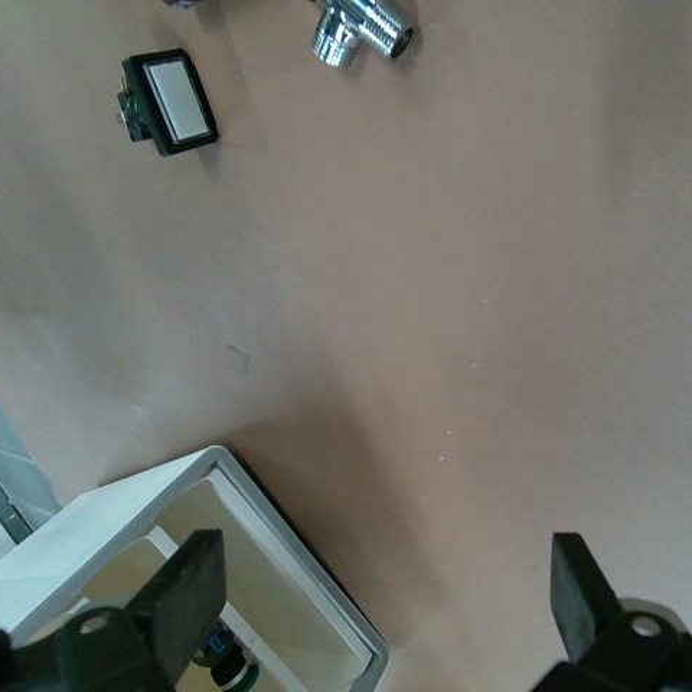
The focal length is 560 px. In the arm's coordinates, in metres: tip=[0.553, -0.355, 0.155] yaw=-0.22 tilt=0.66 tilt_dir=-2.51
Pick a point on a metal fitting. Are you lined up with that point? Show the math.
Metal fitting: pixel (349, 22)
Going straight down, the gripper lands at: (544, 319)
Gap right in the image ~ -0.093 m
Gap up in the image ~ 0.133 m
Image right, in the arm's axes = (cos(yaw), sin(yaw)) = (cos(-0.22), sin(-0.22)) = (0.976, -0.218)
Image up, in the arm's axes = (-sin(yaw), cos(yaw)) = (0.218, 0.976)
Move = gap right * image right + gap up * image up = -0.093 * (0.976, -0.218) + 0.133 * (0.218, 0.976) = (-0.062, 0.150) m
Target = tip + move = (0.553, -0.355) + (-0.062, 0.150) = (0.491, -0.205) m
Distance to move = sqrt((-0.062)**2 + 0.150**2) = 0.162 m
Lined up (within 0.02 m)? 0.162 >= 0.02, so no
